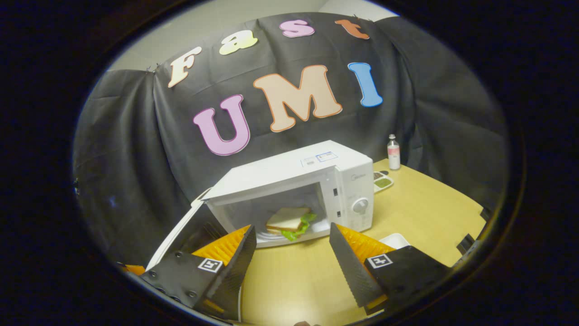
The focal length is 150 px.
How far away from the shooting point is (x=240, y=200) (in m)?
0.312

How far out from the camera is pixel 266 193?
307 millimetres

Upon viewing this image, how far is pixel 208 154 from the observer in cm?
66.9

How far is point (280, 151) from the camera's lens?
684mm

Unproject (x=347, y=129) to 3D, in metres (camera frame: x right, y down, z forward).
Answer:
(0.281, -0.210, 0.656)

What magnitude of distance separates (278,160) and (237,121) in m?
0.336

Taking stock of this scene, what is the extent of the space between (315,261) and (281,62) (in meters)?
0.863

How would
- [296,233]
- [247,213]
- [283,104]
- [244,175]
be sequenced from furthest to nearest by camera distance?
[283,104] > [247,213] > [244,175] > [296,233]

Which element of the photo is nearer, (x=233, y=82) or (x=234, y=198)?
(x=234, y=198)

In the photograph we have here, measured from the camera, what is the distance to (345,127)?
2.139ft

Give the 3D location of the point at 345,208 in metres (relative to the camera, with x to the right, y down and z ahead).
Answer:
(0.127, 0.107, 0.306)

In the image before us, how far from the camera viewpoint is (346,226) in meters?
0.331

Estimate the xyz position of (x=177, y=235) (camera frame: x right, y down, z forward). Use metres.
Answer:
(-0.230, 0.157, 0.194)

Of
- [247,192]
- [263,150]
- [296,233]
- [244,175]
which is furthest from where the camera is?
[263,150]

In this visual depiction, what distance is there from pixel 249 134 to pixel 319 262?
24.71 inches

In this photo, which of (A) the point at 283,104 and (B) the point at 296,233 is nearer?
(B) the point at 296,233

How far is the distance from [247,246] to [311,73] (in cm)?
72.6

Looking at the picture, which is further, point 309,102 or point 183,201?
point 183,201

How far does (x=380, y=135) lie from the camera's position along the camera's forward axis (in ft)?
2.187

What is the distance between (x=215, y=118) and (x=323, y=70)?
0.580 metres

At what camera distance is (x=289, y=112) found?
60.9cm

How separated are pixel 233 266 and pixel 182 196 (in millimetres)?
955

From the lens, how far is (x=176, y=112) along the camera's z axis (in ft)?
1.831
